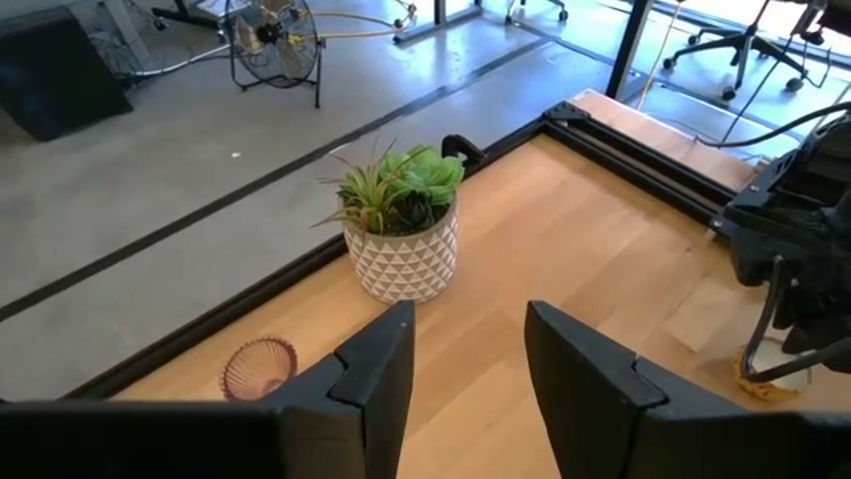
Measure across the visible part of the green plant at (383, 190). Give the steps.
Actual size ~ 12.2 cm
Endpoints: (338, 190), (455, 190)
Size in pixels = 455 - 338 = 117 px
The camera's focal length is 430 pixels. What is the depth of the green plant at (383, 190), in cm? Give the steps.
Depth = focal length * actual size / size in pixels = 430 * 12.2 / 117 = 44.8 cm
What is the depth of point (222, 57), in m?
2.843
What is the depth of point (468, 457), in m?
0.413
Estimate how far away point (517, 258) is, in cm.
57.0
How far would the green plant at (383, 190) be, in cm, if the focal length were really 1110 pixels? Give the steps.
Depth = focal length * actual size / size in pixels = 1110 * 12.2 / 117 = 115.7 cm
